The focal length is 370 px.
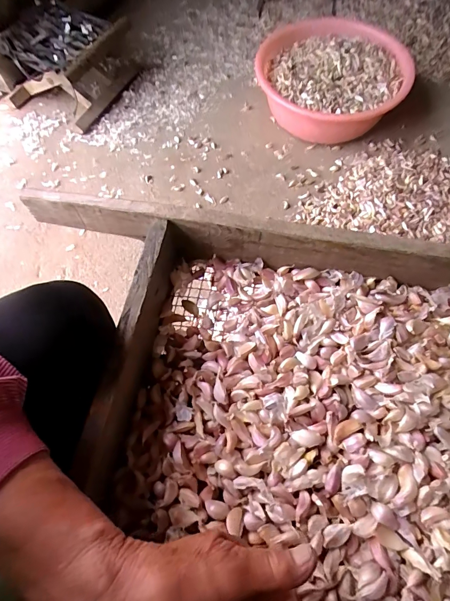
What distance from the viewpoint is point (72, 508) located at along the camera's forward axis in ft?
0.667

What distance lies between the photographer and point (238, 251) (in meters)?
0.415

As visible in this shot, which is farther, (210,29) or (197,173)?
(210,29)

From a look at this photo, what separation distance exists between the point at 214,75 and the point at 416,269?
3.251 feet

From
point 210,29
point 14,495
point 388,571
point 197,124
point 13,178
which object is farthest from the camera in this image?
point 210,29

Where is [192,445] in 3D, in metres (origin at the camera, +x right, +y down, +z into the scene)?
(-0.029, 0.129, 0.327)

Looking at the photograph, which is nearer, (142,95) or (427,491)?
(427,491)

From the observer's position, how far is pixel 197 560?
19.9 cm

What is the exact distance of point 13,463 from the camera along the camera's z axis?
0.676 feet

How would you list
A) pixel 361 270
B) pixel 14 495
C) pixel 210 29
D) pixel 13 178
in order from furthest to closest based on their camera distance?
pixel 210 29, pixel 13 178, pixel 361 270, pixel 14 495

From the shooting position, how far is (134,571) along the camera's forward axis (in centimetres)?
18.8

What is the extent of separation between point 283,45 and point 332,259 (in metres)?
0.927

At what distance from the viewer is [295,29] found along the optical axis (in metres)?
1.026

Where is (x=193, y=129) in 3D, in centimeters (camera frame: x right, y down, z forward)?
(-8.7, -47.4, 102.4)

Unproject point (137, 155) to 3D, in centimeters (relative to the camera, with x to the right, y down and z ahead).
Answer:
(-22.1, -36.6, 93.1)

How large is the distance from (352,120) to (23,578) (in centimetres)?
96.4

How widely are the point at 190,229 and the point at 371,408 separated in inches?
9.74

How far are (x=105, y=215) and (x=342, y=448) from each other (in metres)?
0.330

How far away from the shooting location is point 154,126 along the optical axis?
992 millimetres

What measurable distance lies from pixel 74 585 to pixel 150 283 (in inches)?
9.05

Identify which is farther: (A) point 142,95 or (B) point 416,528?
(A) point 142,95

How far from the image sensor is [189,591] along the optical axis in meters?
0.186

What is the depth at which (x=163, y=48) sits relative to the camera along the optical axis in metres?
1.098
